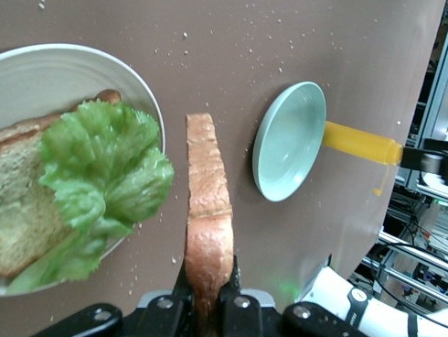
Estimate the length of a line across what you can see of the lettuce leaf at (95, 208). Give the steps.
True span ≈ 15.1 cm
Endpoints: (80, 280), (119, 102)
Apparent span = √((119 - 80)² + (280 - 102)²) = 182 px
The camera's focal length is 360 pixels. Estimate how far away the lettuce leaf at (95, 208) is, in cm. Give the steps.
Distance = focal length × true span / apparent span = 360 × 15.1 / 182 = 29.9 cm
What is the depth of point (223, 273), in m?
0.129
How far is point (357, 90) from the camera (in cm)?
80.5
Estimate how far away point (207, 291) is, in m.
0.128
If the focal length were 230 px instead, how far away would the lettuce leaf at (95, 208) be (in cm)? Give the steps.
Distance = focal length × true span / apparent span = 230 × 15.1 / 182 = 19.1 cm
